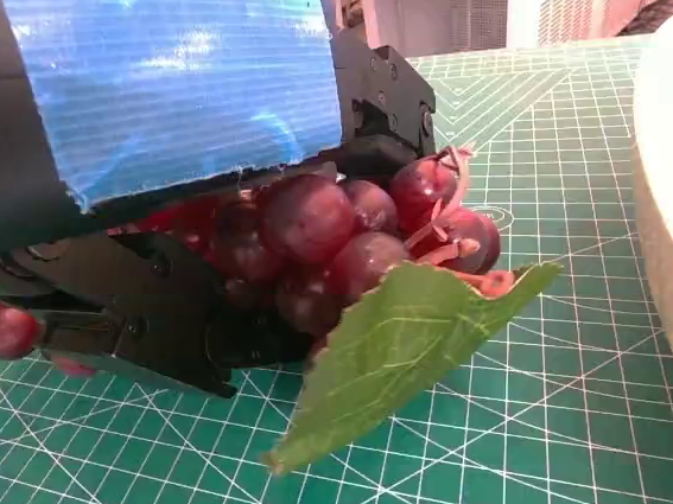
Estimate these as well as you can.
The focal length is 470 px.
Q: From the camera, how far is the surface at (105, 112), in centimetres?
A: 5.0cm
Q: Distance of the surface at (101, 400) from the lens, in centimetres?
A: 15.1cm
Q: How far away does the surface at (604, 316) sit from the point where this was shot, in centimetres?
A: 13.9cm
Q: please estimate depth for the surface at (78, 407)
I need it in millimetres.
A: 150mm
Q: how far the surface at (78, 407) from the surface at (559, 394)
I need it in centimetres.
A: 14.7cm
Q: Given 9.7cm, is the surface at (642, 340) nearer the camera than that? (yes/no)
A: No
